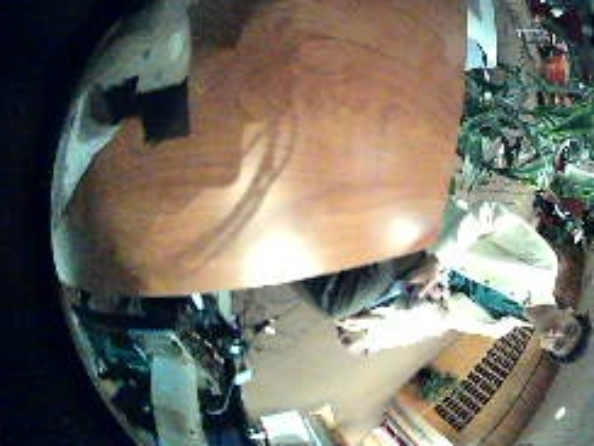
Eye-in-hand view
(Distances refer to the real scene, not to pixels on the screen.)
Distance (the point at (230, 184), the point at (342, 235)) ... 0.132 meters
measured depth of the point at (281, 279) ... 0.221 meters
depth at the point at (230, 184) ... 0.175 meters
